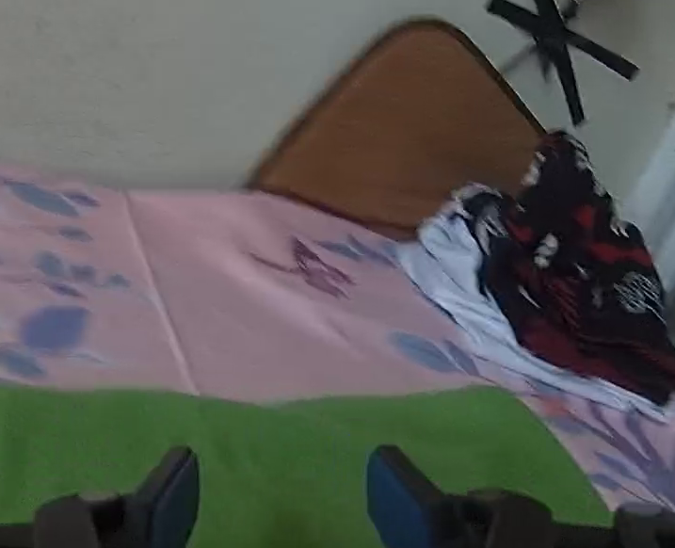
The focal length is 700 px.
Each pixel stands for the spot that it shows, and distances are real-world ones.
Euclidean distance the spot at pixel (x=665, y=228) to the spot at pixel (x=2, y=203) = 74.1 centimetres
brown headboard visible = yes
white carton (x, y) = not in frame
